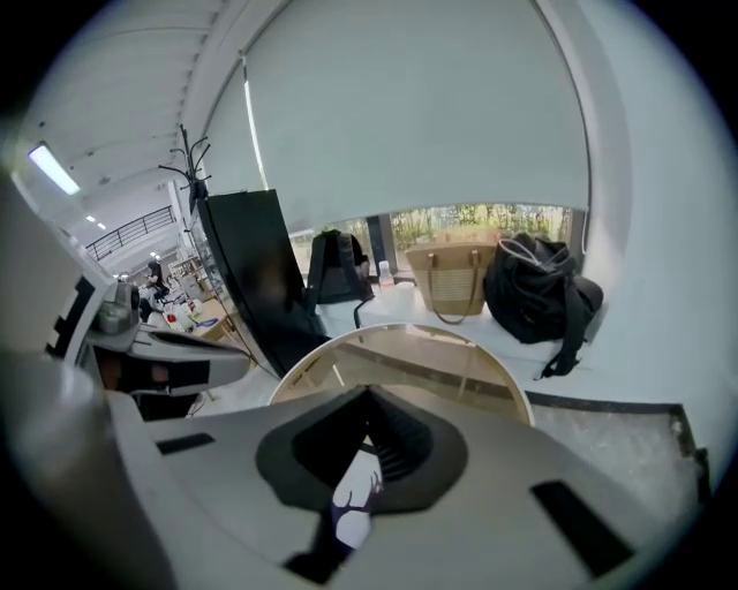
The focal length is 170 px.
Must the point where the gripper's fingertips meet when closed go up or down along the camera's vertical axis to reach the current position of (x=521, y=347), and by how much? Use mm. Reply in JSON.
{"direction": "down", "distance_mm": 116}

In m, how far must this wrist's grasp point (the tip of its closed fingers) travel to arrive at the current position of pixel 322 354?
0.464

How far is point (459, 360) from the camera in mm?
450

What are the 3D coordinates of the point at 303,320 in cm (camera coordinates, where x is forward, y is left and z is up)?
(98.4, 39.6, -15.6)

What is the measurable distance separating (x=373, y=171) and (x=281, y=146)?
0.685 m

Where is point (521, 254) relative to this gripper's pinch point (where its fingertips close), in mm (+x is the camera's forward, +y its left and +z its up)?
(289, -434, 168)

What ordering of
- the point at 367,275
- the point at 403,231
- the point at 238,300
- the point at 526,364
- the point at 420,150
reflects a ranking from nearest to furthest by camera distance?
the point at 526,364 → the point at 420,150 → the point at 238,300 → the point at 367,275 → the point at 403,231

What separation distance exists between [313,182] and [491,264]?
93.2 centimetres

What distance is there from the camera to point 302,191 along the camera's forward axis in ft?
2.933

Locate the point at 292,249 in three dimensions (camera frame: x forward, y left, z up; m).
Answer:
(0.868, 0.420, 0.241)

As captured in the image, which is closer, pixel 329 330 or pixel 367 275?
pixel 367 275

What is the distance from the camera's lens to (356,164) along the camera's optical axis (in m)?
0.667

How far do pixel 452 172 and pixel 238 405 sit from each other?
1629mm

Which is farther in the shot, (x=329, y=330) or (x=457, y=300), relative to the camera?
(x=329, y=330)

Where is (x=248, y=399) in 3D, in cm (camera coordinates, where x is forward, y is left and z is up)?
(85.9, 76.6, -65.6)

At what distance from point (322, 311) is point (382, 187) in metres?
0.737

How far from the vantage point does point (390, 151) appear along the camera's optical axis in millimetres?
574

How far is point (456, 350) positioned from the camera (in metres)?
0.461

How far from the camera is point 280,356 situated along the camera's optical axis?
0.854 m

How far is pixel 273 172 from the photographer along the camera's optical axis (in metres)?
0.934

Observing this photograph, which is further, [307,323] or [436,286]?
[307,323]

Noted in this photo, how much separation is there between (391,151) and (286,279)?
2.526 feet

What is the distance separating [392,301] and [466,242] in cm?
38.0

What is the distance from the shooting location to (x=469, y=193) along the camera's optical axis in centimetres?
51.3

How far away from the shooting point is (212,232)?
525mm

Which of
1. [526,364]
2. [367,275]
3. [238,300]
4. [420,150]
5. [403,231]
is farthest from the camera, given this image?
[403,231]

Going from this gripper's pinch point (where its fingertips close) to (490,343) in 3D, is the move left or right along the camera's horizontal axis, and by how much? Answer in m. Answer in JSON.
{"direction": "right", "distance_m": 0.408}
